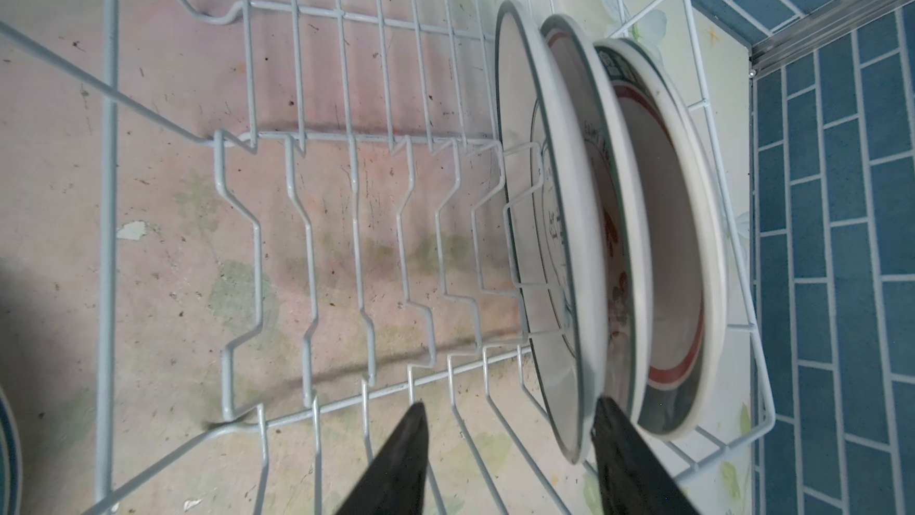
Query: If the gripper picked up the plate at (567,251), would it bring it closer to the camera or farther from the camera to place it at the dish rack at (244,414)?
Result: farther
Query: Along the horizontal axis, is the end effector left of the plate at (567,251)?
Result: yes
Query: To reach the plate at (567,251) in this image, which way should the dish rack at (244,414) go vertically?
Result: up
